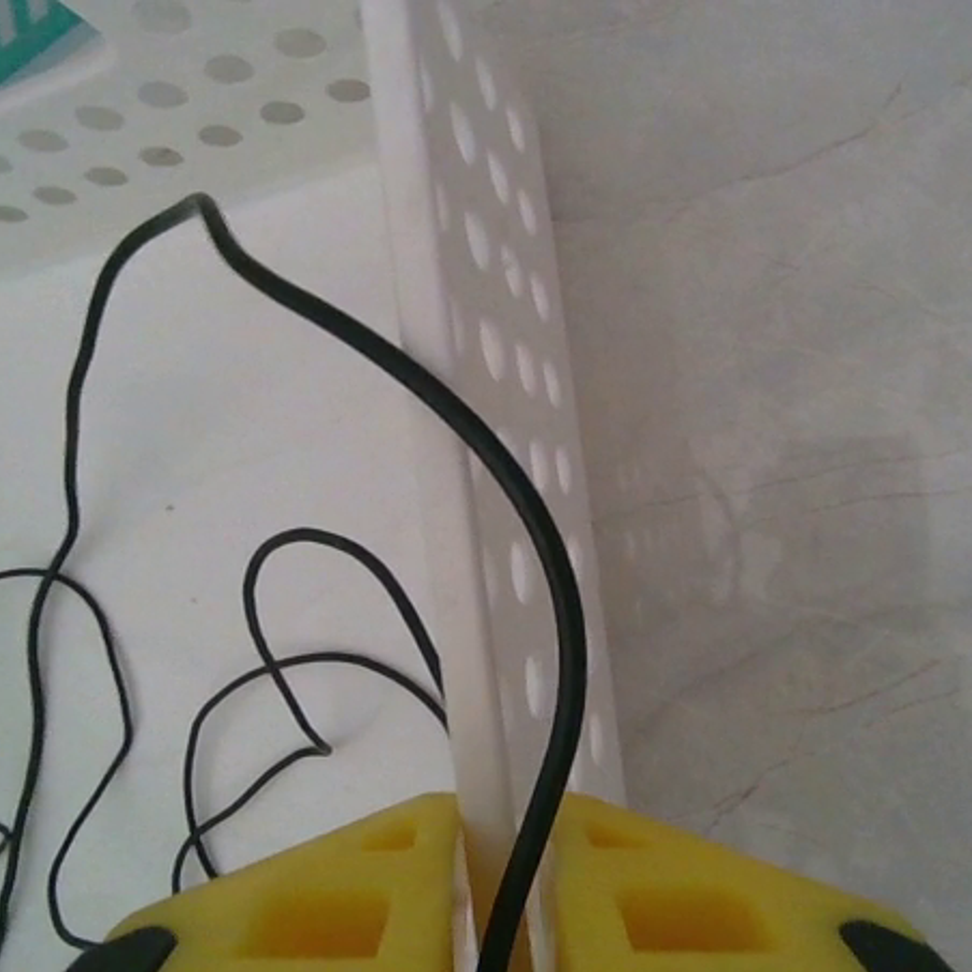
> In the image, to point at the white basket near (478, 323), up or down for the end effector?
up
> Please tell me the depth of the white basket near (478, 323) as seen from the camera.
10.0cm
> What lateral correction lines the TCP up with the white basket near (478, 323)?
0.3cm to the left
